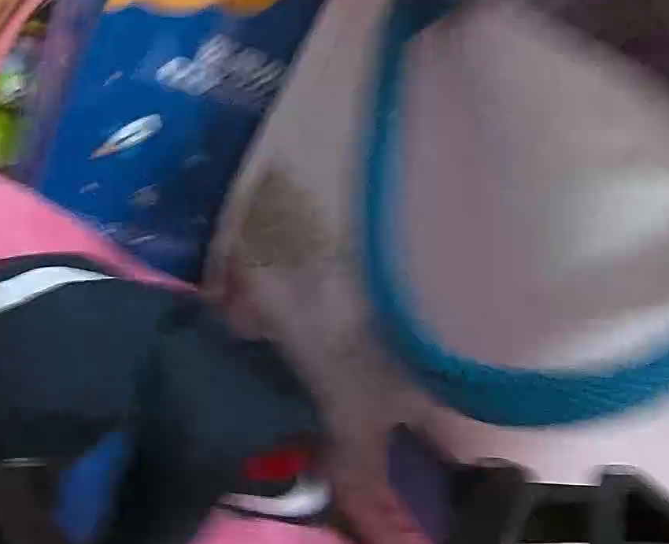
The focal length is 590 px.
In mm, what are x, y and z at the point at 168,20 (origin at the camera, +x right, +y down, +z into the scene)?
(-66, -106, 222)

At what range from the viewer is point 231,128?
0.834 ft

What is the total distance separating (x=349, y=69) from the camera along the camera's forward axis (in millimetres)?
214

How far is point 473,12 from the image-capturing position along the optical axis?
0.561 feet

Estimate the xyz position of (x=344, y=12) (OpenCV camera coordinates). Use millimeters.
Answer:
(6, -105, 223)

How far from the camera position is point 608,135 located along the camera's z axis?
5.39 inches

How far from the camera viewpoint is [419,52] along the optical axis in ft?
0.613

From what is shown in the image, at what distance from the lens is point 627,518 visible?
8.0 centimetres

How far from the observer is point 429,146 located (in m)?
0.178

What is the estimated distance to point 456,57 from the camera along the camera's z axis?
0.175 metres

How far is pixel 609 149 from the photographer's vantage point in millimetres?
136

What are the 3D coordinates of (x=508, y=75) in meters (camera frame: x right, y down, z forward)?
(0.051, -0.057, 0.160)
